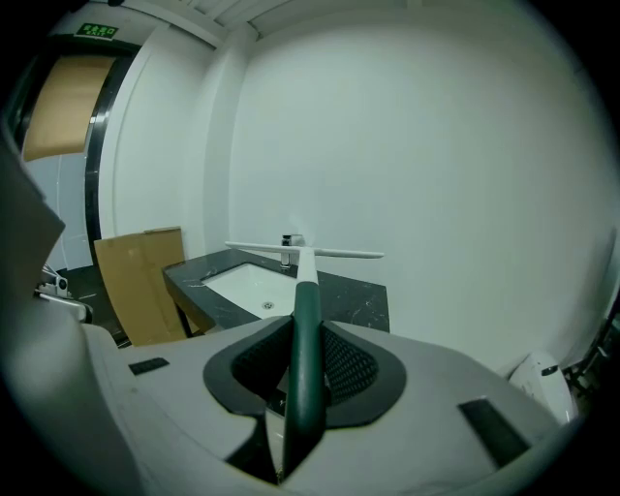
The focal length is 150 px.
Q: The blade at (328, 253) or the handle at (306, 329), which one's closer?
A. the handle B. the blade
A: A
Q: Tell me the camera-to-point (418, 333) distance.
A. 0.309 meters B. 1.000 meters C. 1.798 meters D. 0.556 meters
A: D
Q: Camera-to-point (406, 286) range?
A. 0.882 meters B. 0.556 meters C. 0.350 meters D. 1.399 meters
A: B
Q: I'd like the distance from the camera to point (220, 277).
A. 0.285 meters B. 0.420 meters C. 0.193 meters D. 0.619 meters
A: D
